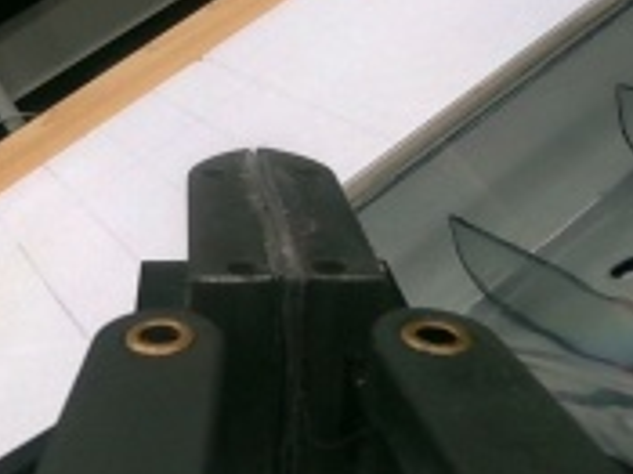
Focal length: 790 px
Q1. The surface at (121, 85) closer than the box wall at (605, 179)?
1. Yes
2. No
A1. 2

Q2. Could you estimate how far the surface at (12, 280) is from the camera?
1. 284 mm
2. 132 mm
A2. 1

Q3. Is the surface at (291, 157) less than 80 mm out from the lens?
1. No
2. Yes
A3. 1

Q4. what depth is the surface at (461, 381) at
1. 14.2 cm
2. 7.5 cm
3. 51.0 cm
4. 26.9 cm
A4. 2

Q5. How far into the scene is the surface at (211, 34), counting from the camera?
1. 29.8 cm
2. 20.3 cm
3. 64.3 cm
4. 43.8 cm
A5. 4

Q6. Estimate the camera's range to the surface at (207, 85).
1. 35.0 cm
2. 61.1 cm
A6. 1

